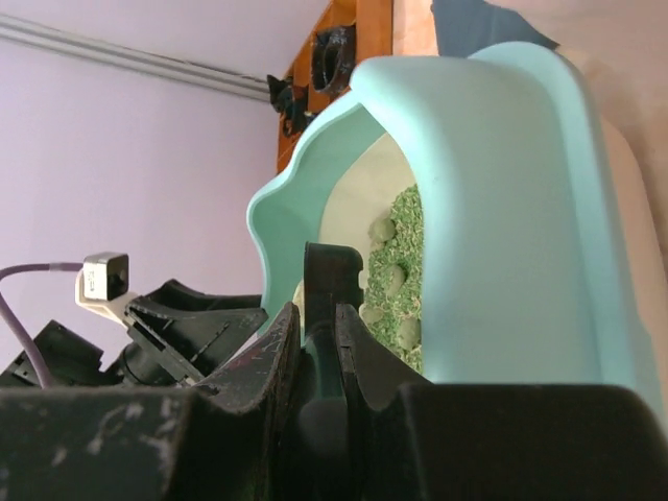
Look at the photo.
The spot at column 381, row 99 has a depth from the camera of 0.183 metres.
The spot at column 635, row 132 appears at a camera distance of 0.246 metres.
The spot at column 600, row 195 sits 0.171 metres from the camera.
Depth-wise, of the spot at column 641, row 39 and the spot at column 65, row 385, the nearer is the spot at column 641, row 39.
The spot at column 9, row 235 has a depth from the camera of 0.671 metres.
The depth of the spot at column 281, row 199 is 0.402 metres.
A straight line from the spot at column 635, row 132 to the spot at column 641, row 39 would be 0.057 metres long.
